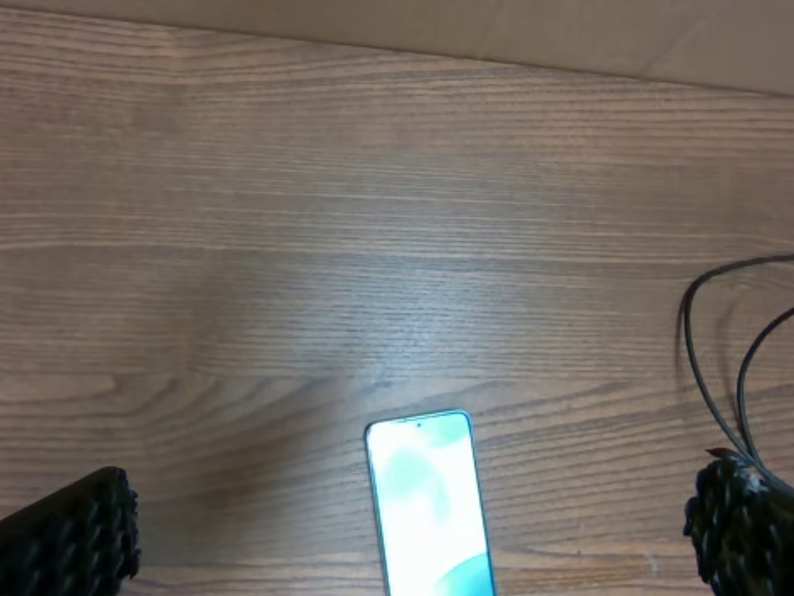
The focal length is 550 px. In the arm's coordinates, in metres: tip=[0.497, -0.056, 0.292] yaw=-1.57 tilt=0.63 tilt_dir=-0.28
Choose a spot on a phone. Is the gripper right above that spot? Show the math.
Phone: at (421, 452)
Spot straight below the gripper: (310, 410)
Error right in the picture ≈ 0.077 m
Error up in the picture ≈ -0.028 m
Picture right, in the arm's axes = (cos(yaw), sin(yaw)) = (cos(-1.57), sin(-1.57)) = (0.001, -1.000)
Picture up, in the arm's axes = (-sin(yaw), cos(yaw)) = (1.000, 0.001)
Move = error right × picture right + error up × picture up = 0.077 × (0.001, -1.000) + (-0.028) × (1.000, 0.001) = (-0.028, -0.077) m
Goal = tip + move = (0.497, -0.056) + (-0.028, -0.077) = (0.469, -0.133) m
Length of the move = √((-0.028)² + (-0.077)²) = 0.082 m
Lined up (within 0.02 m)? 0.082 ≥ 0.02, so no
